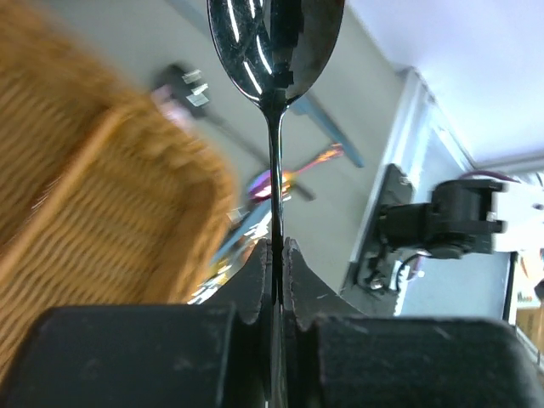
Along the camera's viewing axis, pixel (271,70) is 4.8 in out.
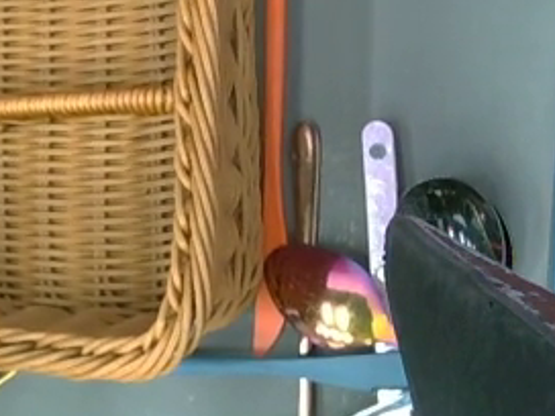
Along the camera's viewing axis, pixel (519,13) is 12.0 in out.
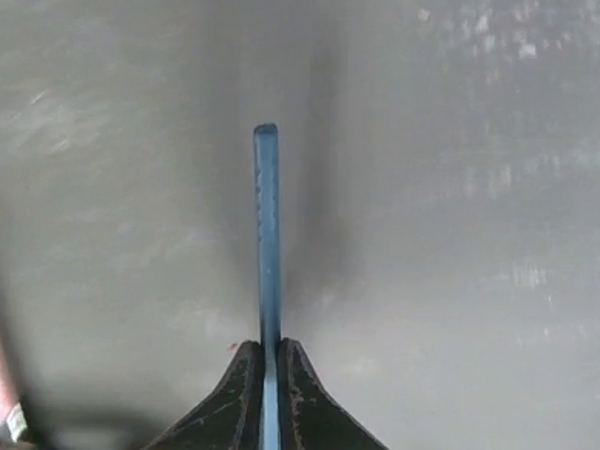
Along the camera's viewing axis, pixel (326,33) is 4.4 in out.
